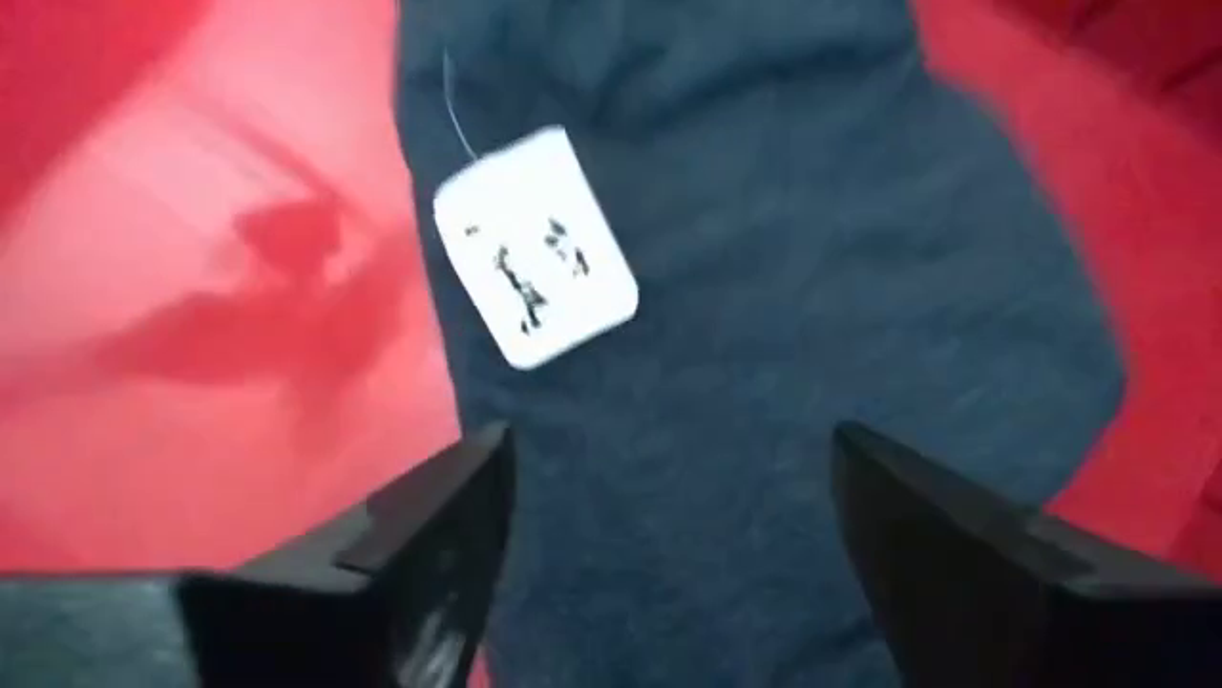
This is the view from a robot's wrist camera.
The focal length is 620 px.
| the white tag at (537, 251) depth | 14.8 centimeters |
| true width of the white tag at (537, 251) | 3.7 centimeters |
